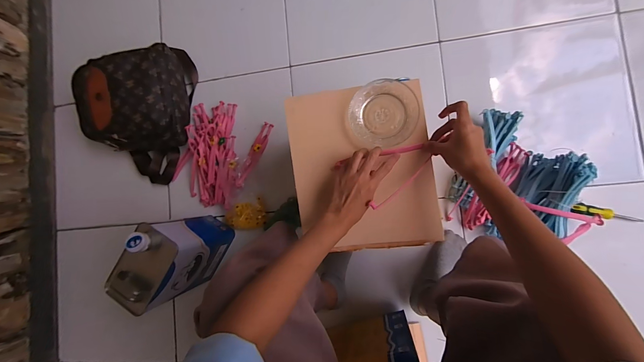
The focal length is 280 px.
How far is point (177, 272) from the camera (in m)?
0.60
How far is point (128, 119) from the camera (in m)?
0.69
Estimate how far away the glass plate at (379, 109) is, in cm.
48.3
